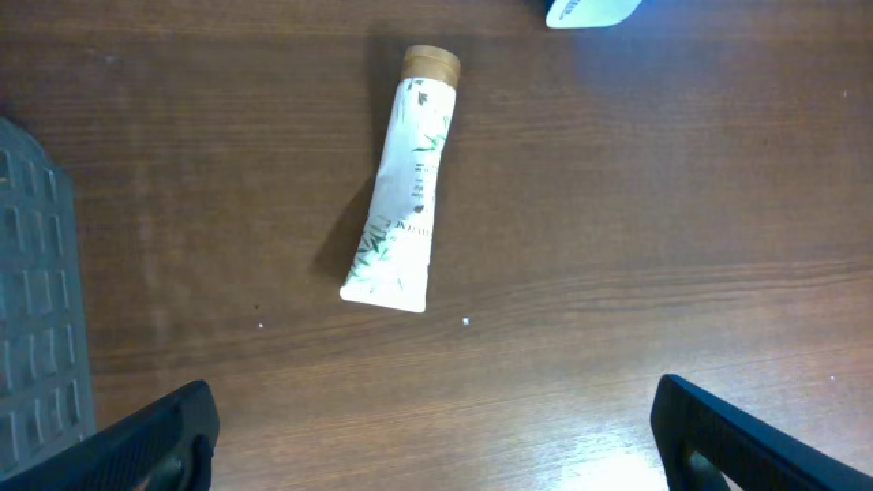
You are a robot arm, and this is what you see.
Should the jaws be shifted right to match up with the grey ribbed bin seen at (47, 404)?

no

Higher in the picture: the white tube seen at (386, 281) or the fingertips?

the white tube seen at (386, 281)

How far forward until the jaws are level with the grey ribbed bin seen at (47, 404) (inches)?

4.6

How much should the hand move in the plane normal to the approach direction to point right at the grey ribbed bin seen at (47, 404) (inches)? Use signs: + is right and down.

(-9.0, 4.8)

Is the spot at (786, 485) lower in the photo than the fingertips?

yes

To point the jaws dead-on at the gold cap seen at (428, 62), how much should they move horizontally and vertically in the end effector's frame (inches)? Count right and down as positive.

(-0.3, -1.9)

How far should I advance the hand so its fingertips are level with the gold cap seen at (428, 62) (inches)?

12.1

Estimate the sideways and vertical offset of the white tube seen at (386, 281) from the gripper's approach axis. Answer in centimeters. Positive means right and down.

(-4.1, 10.9)

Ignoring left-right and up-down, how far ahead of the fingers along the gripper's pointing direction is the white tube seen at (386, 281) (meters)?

0.235

